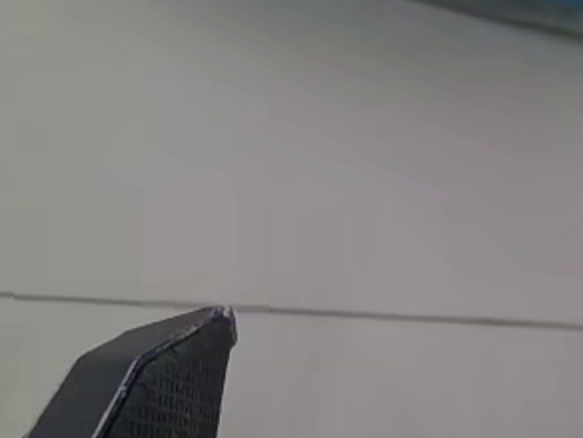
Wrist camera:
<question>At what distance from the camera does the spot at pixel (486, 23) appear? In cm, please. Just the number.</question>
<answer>39.5</answer>
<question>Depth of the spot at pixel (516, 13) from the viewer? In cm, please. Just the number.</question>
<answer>38.3</answer>
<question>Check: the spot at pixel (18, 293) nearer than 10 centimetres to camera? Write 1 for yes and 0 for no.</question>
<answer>0</answer>
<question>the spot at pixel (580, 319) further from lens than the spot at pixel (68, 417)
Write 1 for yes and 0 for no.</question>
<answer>1</answer>
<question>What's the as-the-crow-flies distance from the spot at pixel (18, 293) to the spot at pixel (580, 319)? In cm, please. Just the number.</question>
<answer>15.9</answer>
